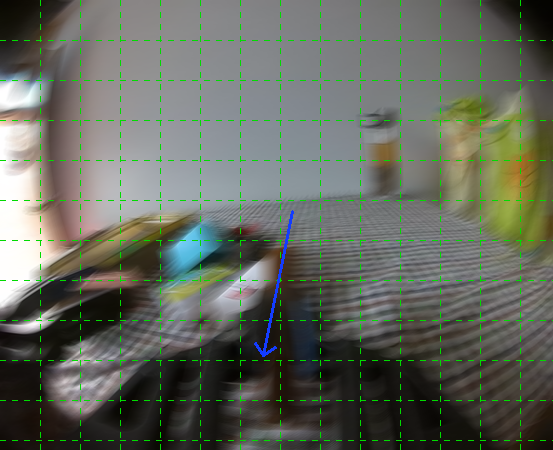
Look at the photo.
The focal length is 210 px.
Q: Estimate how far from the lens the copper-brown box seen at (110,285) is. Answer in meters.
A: 0.088 m
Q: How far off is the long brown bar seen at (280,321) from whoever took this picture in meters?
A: 0.099 m
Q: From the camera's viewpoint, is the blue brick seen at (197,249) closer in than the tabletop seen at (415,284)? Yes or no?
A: no
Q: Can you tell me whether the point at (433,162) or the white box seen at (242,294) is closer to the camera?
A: the white box seen at (242,294)
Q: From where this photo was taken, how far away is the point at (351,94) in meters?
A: 0.440 m
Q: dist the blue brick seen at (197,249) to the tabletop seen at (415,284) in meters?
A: 0.220 m
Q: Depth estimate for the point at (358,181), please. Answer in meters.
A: 0.528 m
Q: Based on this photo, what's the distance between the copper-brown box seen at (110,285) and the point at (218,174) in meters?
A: 0.514 m
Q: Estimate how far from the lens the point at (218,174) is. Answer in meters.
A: 0.555 m
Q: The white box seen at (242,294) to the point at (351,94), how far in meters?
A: 0.550 m
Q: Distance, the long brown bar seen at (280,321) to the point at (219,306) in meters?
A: 0.069 m
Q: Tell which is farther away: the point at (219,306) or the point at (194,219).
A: the point at (194,219)
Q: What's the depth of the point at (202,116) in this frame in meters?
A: 0.495 m
